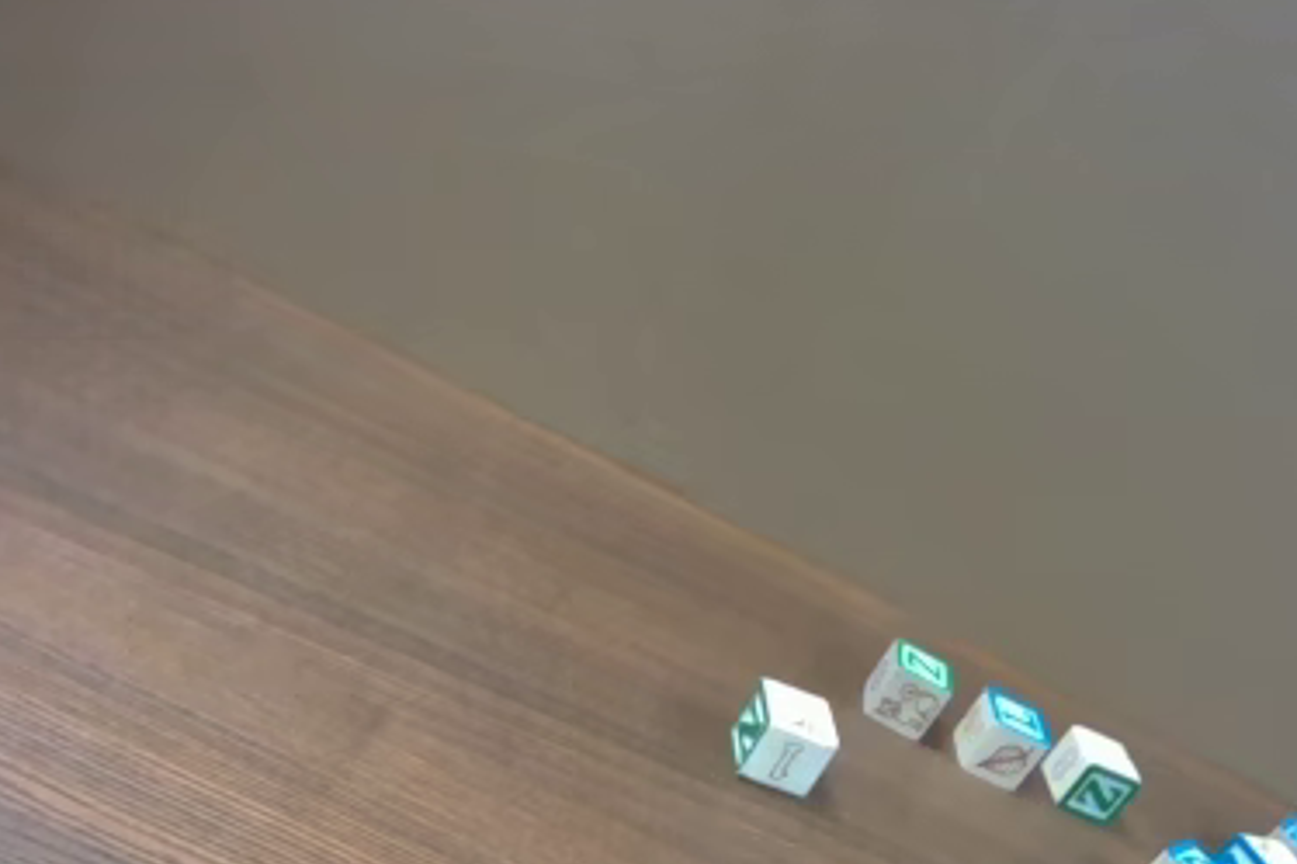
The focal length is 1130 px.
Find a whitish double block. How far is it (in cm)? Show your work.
Location: (788, 723)
Opposite edges: (767, 786), (802, 691)
Size in pixels = √((802 − 767)² + (786 − 691)²) = 101 px
Actual size ≈ 3.9 cm
Depth = focal length × actual size / size in pixels = 1130 × 3.9 / 101 = 43.6 cm
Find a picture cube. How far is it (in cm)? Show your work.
Location: (1003, 737)
Opposite edges: (965, 715), (1034, 761)
Size in pixels = √((1034 − 965)² + (761 − 715)²) = 83 px
Actual size ≈ 3.7 cm
Depth = focal length × actual size / size in pixels = 1130 × 3.7 / 83 = 50.4 cm
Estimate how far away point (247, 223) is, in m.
0.593
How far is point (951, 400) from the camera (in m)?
0.588
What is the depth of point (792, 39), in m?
0.520
